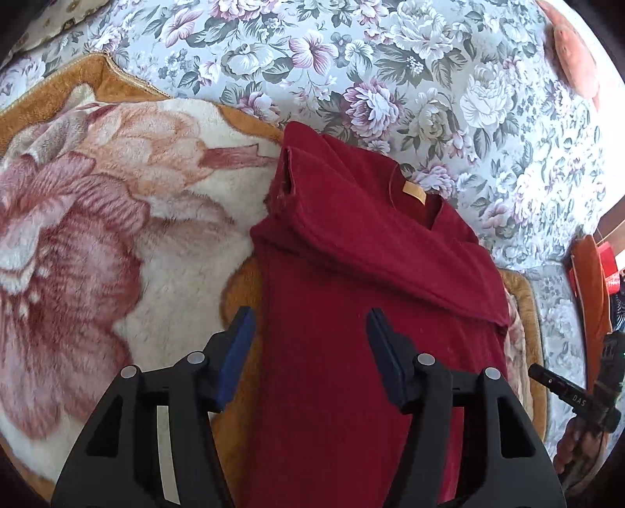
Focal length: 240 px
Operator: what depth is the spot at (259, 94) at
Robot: 26.0 centimeters from the camera.
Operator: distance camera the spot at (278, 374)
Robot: Around 13.1 centimeters.
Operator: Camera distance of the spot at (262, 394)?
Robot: Close to 12.3 centimeters.
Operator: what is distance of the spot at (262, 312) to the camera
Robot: It's 15.7 centimeters away.
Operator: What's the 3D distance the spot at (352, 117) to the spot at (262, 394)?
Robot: It comes to 31.6 centimeters.
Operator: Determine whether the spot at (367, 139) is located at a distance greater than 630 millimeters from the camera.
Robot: No
